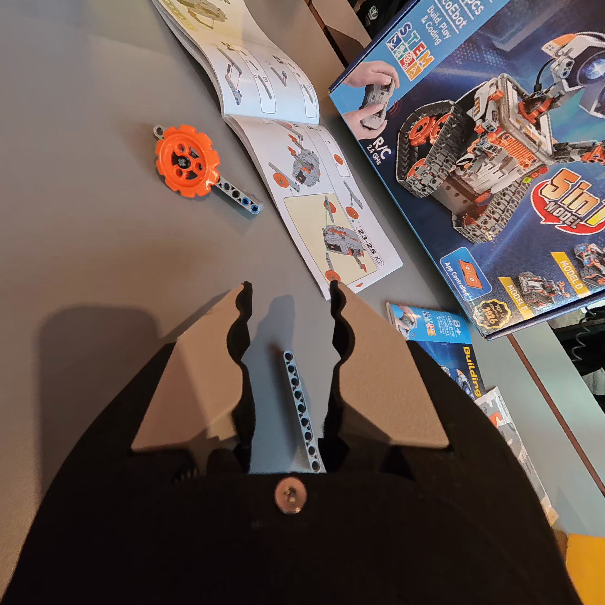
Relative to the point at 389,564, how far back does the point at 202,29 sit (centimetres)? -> 19.8cm
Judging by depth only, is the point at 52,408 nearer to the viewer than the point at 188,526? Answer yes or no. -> no
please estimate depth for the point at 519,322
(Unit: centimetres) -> 27.0cm
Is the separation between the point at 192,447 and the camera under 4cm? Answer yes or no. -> no
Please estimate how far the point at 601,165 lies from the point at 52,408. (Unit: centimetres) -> 39.7cm
